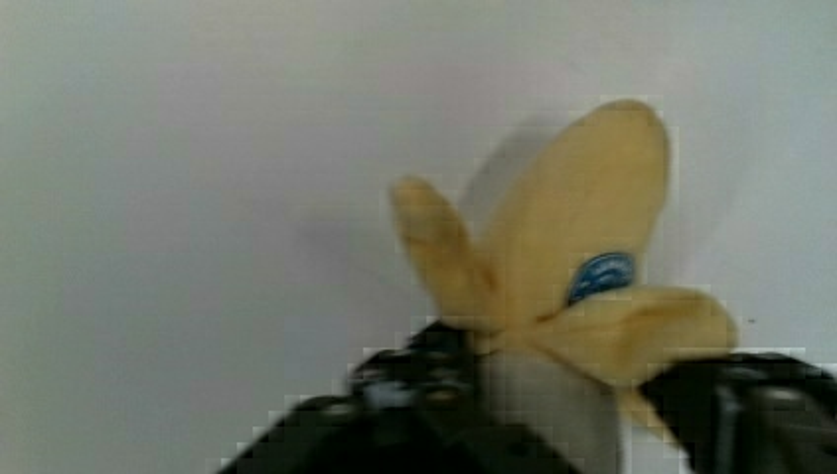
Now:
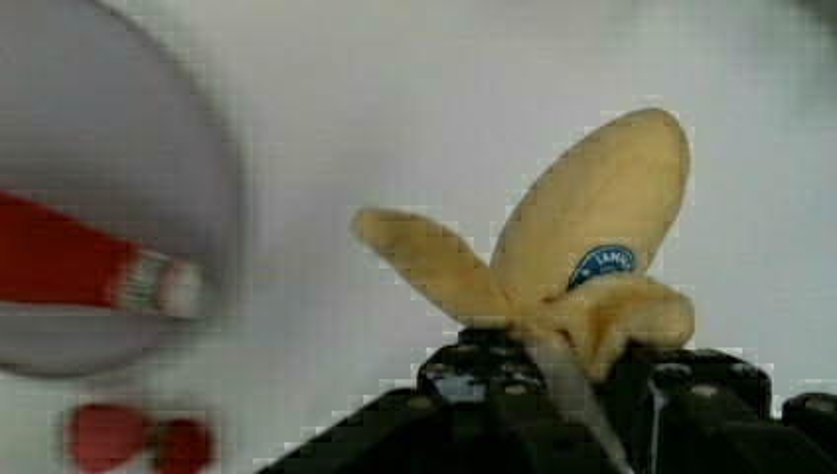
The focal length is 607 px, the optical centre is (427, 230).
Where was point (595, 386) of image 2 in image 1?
moved
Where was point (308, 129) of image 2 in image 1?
out of view
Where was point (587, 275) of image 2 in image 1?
moved
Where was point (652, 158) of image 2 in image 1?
moved
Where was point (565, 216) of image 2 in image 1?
moved
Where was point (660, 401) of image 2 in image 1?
on the gripper
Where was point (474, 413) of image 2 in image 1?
on the gripper
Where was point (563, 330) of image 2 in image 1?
moved
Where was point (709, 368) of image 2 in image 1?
on the gripper
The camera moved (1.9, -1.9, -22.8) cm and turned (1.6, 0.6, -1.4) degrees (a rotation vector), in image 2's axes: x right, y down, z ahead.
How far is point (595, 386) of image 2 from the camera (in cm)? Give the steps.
In image 1: it moved, so can't triangulate
Depth by eye ≈ 14.3 cm
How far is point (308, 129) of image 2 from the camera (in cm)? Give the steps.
In image 1: out of view, so can't triangulate
Depth by eye ≈ 39.3 cm
